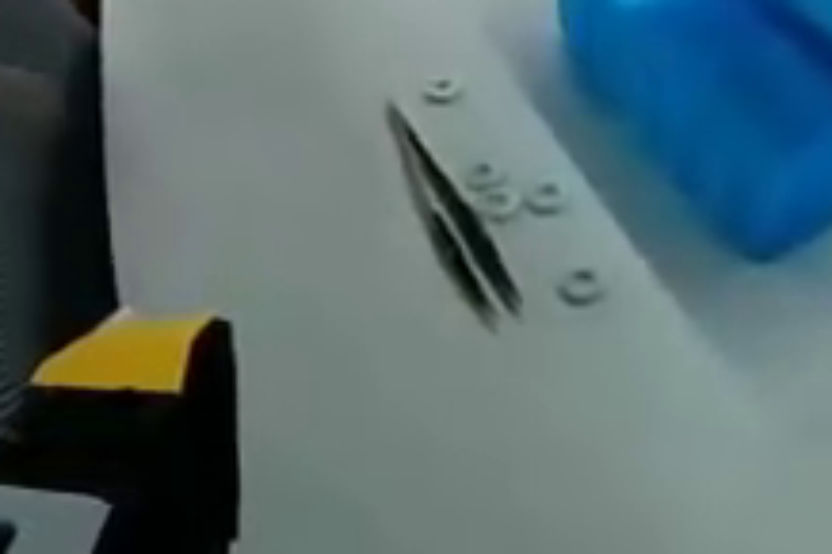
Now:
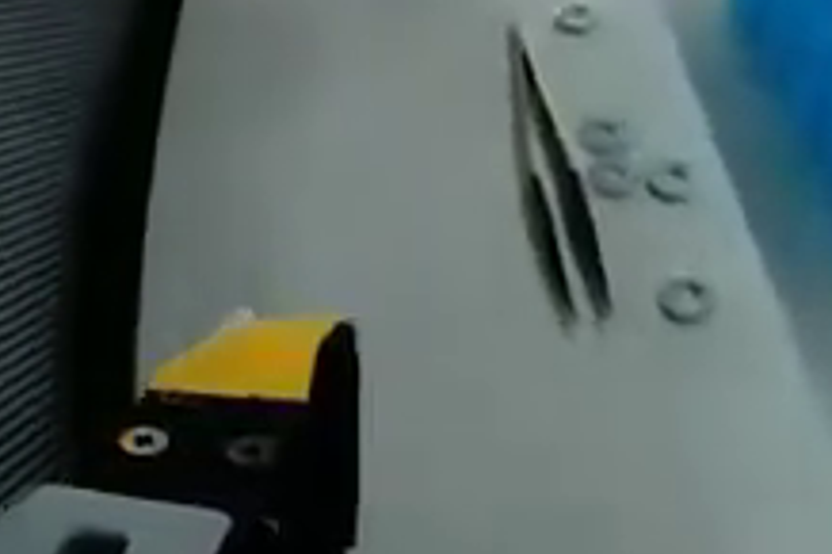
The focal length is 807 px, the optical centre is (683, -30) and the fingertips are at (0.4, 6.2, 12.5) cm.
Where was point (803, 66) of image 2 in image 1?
[632, 88]
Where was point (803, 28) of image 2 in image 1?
[626, 59]
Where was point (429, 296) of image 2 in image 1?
[370, 325]
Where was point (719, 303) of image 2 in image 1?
[607, 284]
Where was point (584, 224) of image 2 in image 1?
[484, 244]
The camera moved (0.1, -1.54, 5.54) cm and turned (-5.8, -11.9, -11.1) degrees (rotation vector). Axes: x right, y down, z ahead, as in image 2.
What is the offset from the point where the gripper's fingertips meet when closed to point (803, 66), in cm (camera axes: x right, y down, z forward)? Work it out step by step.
Match in image 1: (632, 88)
Lens distortion: small
With the camera's turn undone = (632, 88) rotated by (5.8, 11.9, 11.1) degrees = (785, 10)
Disparity in y = 10 - 66 = -56 px
Pixels from centre = 10 - (-30) = 40 px
Depth = (focal length * move down - pixels from centre * move ahead) / disparity = (807 * (-1.54) - 40 * 5.54) / (-56) = (-1242.78 - 221.6) / (-56) = -1464.38 / (-56) = 26.1 cm
Right of the camera = (x - centre x) * depth / focal length = (803 - 683) * 26.1 / 807 = 3.9 cm
Down from the camera = (y - centre y) * depth / focal length = (66 - (-30)) * 26.1 / 807 = 3.1 cm
Offset = (right, down, depth) - fingertips = (3.9, 3.1, 26.1) - (0.4, 6.2, 12.5) = (3.5, -3.1, 13.6) cm
Between the fingers? no
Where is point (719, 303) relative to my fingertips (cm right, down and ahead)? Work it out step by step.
Match in image 1: (607, 284)
Lens distortion: significant, but it mostly cancels in the depth
With the camera's turn undone = (607, 284) rotated by (5.8, 11.9, 11.1) degrees = (725, 189)
Disparity in y = 189 - 303 = -114 px
Pixels from centre = 189 - (-30) = 219 px
Depth = (focal length * move down - pixels from centre * move ahead) / disparity = (807 * (-1.54) - 219 * 5.54) / (-114) = (-1242.78 - 1213.26) / (-114) = -2456.04 / (-114) = 21.5 cm
Right of the camera ≈ 1.0 cm
Down from the camera ≈ 9.4 cm
Offset = (right, down, depth) - fingertips = (1.0, 9.4, 21.5) - (0.4, 6.2, 12.5) = (0.6, 3.2, 9.0) cm
Between the fingers? no
